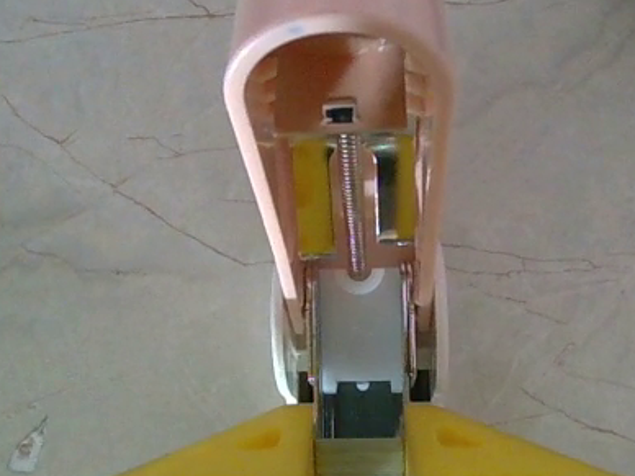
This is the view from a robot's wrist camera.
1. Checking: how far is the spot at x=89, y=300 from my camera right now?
12.8 centimetres
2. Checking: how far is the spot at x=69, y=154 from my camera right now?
13.0 centimetres
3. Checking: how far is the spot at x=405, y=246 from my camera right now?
9.2 centimetres
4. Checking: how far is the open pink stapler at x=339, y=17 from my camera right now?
5.5 centimetres
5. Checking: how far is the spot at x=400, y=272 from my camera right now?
9.7 centimetres
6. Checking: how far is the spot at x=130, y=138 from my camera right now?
12.9 centimetres
